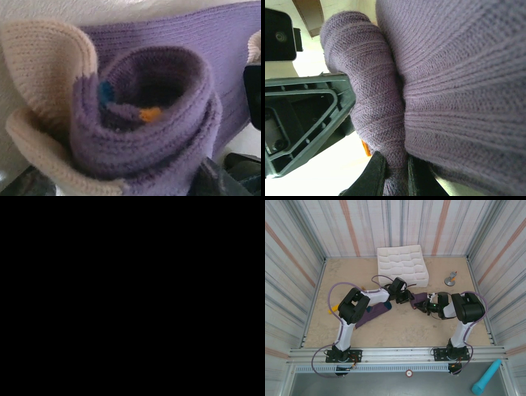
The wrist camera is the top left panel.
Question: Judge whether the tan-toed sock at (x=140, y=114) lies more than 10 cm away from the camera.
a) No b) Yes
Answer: a)

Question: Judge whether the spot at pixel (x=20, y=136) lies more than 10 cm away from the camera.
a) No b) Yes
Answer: a)

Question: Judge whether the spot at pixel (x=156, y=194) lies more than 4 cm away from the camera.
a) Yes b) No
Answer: a)

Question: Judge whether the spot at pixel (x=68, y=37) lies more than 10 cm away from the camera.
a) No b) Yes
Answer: a)

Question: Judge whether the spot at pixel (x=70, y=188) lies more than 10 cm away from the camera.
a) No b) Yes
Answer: a)

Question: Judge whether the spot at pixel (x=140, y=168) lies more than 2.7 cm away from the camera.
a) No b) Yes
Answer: b)

